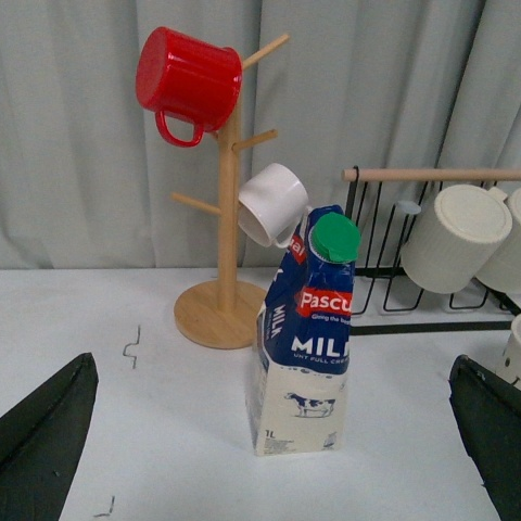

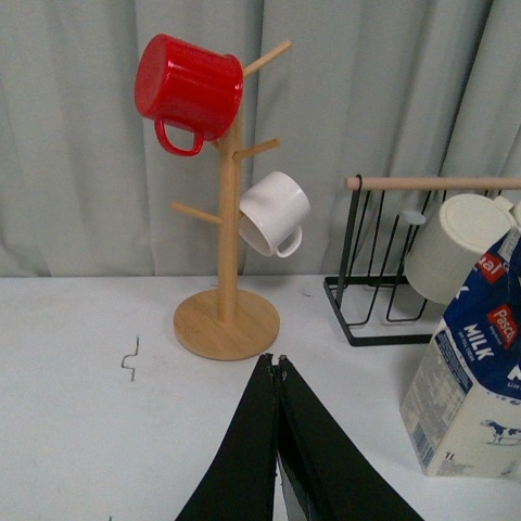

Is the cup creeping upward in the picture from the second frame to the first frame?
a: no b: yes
b: yes

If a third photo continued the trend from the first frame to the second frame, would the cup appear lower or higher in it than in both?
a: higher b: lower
b: lower

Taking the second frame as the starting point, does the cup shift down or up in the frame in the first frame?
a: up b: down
a: up

